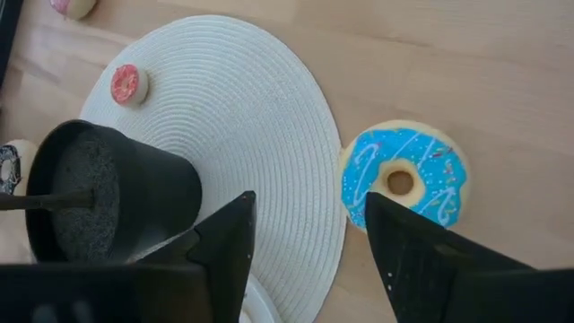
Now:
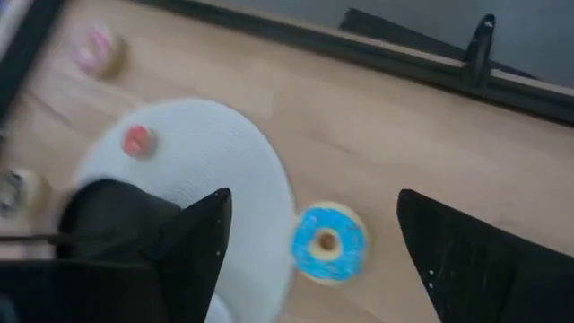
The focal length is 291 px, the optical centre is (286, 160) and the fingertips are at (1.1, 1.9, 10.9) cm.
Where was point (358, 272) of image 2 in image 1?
[456, 220]
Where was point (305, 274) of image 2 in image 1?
[366, 230]
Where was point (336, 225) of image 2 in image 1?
[412, 153]
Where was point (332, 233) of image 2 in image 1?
[406, 167]
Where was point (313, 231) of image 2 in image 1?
[374, 167]
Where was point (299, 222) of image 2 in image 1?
[349, 156]
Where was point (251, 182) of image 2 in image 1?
[277, 113]
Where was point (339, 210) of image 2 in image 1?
[412, 128]
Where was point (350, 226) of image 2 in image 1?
[436, 151]
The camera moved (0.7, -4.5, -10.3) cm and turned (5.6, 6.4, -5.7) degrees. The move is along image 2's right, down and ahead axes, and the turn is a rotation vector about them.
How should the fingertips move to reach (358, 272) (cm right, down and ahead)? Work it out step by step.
In image 1: (456, 220)
Lens distortion: small
With the camera's turn undone = (456, 220) rotated by (-5.6, -6.4, 5.7) degrees = (411, 261)
Parallax in x = 411 - 358 = 53 px
Pixels from centre = 411 - 286 = 125 px
Depth = (focal length · move right - pixels from centre · move ahead) / parallax = (291 · 0.7 - 125 · (-10.3)) / 53 = (203.7 - (-1287.5)) / 53 = 1491.2 / 53 = 28.1 cm
Right of the camera = (x - centre x) · depth / focal length = (358 - 286) · 28.1 / 291 = 7.0 cm
Down from the camera = (y - centre y) · depth / focal length = (272 - 160) · 28.1 / 291 = 10.8 cm
Offset = (right, down, depth) - fingertips = (7.0, 10.8, 28.1) - (1.1, 1.9, 10.9) = (5.9, 8.9, 17.2) cm
Between the fingers? no
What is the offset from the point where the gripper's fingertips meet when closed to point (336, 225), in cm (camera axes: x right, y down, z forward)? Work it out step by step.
In image 1: (412, 153)
Lens distortion: small
With the camera's turn undone = (412, 153) rotated by (-5.6, -6.4, 5.7) degrees = (374, 192)
Parallax in x = 374 - 336 = 38 px
Pixels from centre = 374 - 286 = 88 px
Depth = (focal length · move right - pixels from centre · move ahead) / parallax = (291 · 0.7 - 88 · (-10.3)) / 38 = (203.7 - (-906.4)) / 38 = 1110.1 / 38 = 29.2 cm
Right of the camera = (x - centre x) · depth / focal length = (336 - 286) · 29.2 / 291 = 5.0 cm
Down from the camera = (y - centre y) · depth / focal length = (225 - 160) · 29.2 / 291 = 6.5 cm
Offset = (right, down, depth) - fingertips = (5.0, 6.5, 29.2) - (1.1, 1.9, 10.9) = (3.9, 4.6, 18.3) cm
Between the fingers? no
